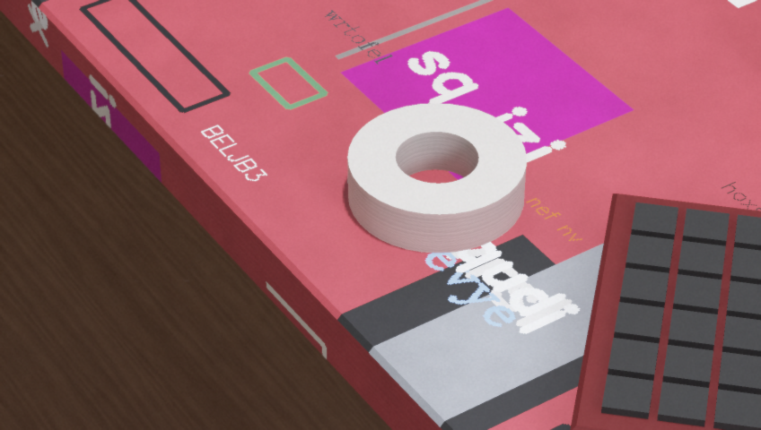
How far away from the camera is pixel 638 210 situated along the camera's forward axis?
0.864 meters

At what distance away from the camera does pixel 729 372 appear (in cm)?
79.7

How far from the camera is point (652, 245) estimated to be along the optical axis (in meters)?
0.848

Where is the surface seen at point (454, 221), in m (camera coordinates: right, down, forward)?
(0.028, 0.003, 0.861)

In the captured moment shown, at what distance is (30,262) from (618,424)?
1.517 meters

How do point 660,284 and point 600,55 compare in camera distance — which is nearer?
point 660,284

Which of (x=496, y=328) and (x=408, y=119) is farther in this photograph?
(x=408, y=119)

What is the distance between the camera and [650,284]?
832 millimetres

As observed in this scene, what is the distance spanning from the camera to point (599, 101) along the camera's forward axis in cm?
94.3

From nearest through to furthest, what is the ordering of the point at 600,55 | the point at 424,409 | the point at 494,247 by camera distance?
the point at 424,409, the point at 494,247, the point at 600,55

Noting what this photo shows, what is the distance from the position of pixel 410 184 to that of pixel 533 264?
0.181 ft

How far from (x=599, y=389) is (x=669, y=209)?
9.9cm

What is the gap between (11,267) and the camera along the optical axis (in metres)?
2.234

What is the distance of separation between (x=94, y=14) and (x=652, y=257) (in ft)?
0.933

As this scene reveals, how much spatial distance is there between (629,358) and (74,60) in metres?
0.305

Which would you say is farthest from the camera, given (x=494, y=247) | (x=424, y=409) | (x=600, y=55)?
(x=600, y=55)

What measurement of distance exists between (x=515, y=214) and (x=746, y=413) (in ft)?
0.460

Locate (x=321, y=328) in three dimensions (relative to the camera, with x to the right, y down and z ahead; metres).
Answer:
(-0.022, 0.042, 0.860)

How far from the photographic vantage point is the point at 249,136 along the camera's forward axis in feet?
3.034

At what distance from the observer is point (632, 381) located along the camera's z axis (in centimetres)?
79.3

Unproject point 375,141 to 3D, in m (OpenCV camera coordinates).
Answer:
(-0.002, -0.029, 0.892)

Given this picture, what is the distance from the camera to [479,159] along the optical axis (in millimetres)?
884
